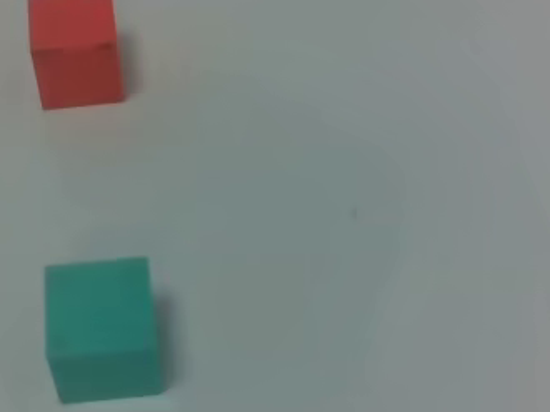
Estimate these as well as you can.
The spot at (185, 277) appears at a camera distance of 16.8 in.
Compared with the spot at (134, 339), the spot at (380, 67) is farther from the lens by 6.7 in.
From where the picture was taken, the spot at (195, 392) is about 15.4 in away.
